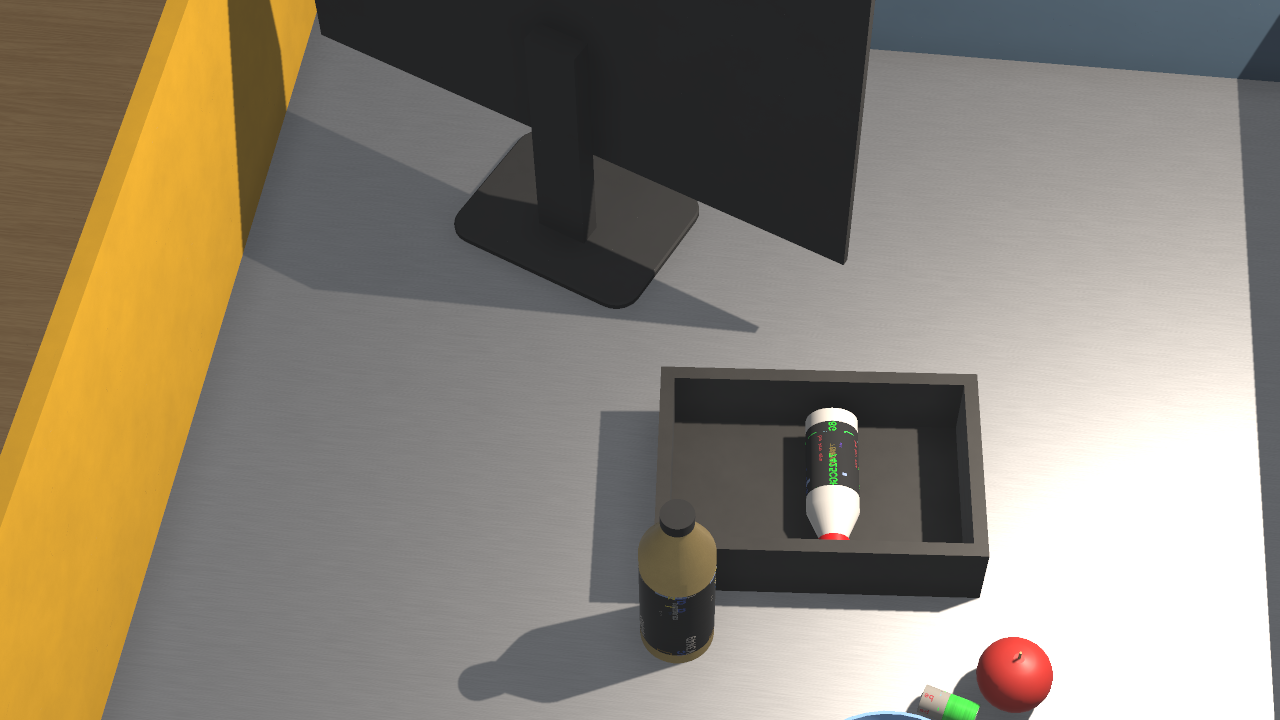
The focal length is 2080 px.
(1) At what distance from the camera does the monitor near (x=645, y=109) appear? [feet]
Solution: Around 7ft.
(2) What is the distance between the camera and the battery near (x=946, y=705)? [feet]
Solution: Around 6ft.
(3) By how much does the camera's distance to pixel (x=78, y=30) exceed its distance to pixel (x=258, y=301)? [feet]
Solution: Around 4ft.
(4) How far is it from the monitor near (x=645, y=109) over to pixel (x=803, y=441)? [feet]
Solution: Around 1ft.
